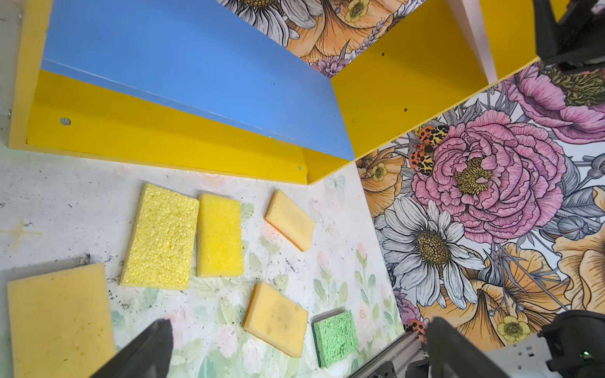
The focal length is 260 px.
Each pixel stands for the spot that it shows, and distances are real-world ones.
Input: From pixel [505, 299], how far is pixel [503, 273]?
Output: 2.4 in.
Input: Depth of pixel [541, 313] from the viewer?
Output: 24.9 in.
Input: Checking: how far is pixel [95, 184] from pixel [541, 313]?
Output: 36.7 in.
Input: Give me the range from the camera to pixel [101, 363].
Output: 9.9 in.
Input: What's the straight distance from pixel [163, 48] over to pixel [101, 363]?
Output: 12.1 in.
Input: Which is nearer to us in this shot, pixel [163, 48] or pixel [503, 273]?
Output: Pixel [163, 48].
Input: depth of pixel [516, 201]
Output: 26.9 in.
